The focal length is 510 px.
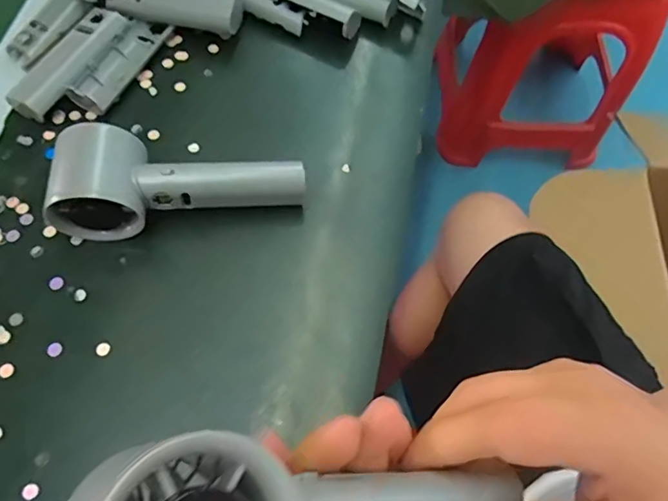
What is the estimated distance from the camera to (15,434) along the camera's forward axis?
0.297m

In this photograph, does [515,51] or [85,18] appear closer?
[85,18]

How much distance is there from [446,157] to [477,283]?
0.842 metres

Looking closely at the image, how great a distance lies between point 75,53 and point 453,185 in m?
1.145

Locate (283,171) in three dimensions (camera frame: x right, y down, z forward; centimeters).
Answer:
(-3.2, -5.1, 32.9)

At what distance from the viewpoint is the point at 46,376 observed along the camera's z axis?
310 millimetres

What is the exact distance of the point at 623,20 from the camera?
3.096 ft

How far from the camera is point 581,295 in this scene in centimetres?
55.6

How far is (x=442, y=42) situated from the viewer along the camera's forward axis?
1.287 meters

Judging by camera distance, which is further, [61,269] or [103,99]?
[103,99]

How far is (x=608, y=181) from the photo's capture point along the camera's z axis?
0.770 metres

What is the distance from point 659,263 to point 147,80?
0.782 m

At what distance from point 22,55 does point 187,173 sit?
0.197 metres

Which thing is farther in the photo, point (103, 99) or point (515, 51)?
point (515, 51)

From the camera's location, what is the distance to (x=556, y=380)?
0.203 meters

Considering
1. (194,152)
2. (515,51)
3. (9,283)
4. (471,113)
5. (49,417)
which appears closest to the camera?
(49,417)

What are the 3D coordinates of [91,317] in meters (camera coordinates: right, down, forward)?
(-0.152, 0.042, 0.323)

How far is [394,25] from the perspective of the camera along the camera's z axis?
1.430 feet

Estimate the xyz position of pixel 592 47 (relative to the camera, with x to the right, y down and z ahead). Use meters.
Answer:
(0.698, -0.547, 1.388)

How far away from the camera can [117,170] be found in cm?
31.5

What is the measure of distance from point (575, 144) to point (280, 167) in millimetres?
1107

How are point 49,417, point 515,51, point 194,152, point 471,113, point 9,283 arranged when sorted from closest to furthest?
point 49,417 → point 9,283 → point 194,152 → point 515,51 → point 471,113

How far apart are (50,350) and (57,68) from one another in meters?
0.205
